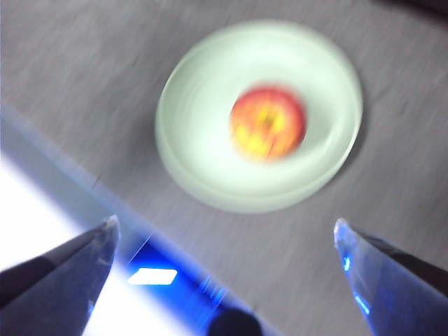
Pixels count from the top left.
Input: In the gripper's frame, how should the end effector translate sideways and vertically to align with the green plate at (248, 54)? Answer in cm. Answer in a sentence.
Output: To line the gripper up with the green plate at (248, 54) in its own frame, it should move 2.1 centimeters to the right and 6.2 centimeters up.
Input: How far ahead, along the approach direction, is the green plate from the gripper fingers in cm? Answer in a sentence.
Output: Along the gripper's pointing direction, the green plate lies ahead of the fingertips by 25.0 centimeters.
